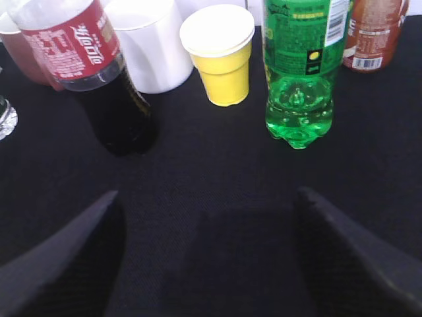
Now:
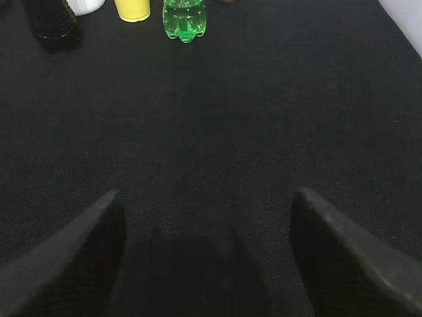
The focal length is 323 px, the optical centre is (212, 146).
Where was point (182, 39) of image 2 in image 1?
[294, 143]
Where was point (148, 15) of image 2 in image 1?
[246, 95]
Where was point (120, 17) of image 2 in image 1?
[209, 99]
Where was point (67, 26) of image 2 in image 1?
[138, 125]
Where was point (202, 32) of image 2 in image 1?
[324, 132]
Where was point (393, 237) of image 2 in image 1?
out of view
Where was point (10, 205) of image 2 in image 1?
out of view
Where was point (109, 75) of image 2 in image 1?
[186, 203]
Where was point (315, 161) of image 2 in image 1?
out of view
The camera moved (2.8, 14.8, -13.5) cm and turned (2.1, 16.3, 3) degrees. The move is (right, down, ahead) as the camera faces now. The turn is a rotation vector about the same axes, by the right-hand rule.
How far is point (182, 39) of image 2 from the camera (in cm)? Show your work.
Same point in image 1: (294, 143)
Lens distortion: small
Corrected for the turn = (294, 143) rotated by (-2.1, -16.3, -3) degrees = (200, 153)
Shift in y = 153 - 39 = 114 px
Pixels from centre = 153 - 146 = 7 px
Depth = (focal length * move down - pixels from centre * move ahead) / shift = (323 * 14.8 - 7 * (-13.5)) / 114 = (4780.4 - (-94.5)) / 114 = 4874.9 / 114 = 42.8 cm
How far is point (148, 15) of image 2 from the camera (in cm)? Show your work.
Same point in image 1: (246, 95)
Lens distortion: small
Corrected for the turn = (246, 95) rotated by (-2.1, -16.3, -3) degrees = (151, 107)
Shift in y = 107 - 15 = 92 px
Pixels from centre = 107 - 146 = -39 px
Depth = (focal length * move down - pixels from centre * move ahead) / shift = (323 * 14.8 - (-39) * (-13.5)) / 92 = (4780.4 - 526.5) / 92 = 4253.9 / 92 = 46.2 cm
